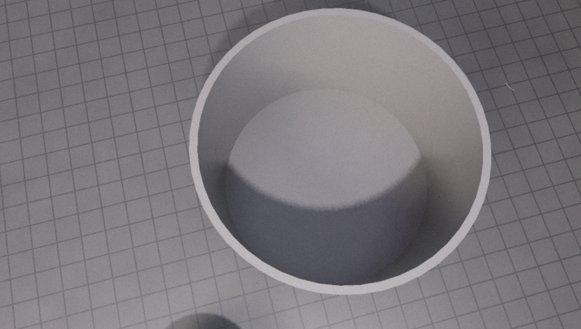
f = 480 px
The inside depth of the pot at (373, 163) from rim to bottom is 0.10 m.
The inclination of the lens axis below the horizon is 73°.
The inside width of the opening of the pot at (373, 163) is 0.17 m.
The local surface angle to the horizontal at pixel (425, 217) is 86°.
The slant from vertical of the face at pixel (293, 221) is 90°.
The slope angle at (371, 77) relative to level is 87°.
